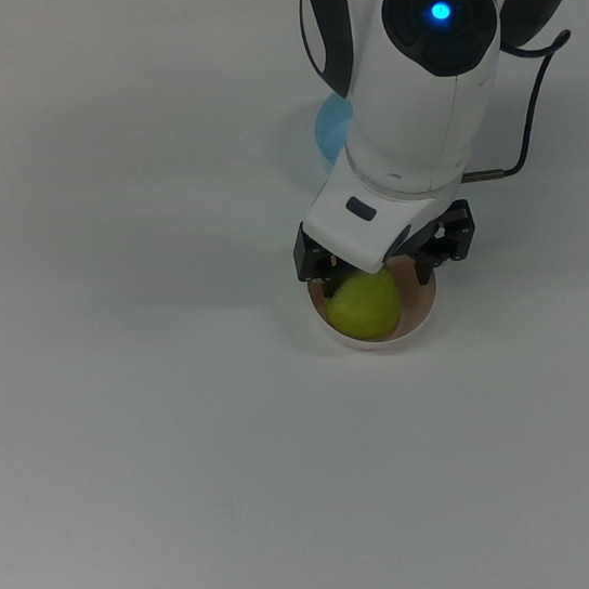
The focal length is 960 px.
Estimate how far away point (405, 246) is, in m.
0.740
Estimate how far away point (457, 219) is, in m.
0.787
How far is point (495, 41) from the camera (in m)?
0.567
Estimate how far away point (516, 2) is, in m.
0.643
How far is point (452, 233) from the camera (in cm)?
79.5
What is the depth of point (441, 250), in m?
0.831
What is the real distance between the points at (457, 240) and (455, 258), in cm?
3.0
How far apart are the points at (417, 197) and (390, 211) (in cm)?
2.1
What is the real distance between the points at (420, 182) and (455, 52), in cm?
11.3
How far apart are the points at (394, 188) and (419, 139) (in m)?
0.063
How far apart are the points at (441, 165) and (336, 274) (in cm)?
20.3
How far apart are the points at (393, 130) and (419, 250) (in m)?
0.210
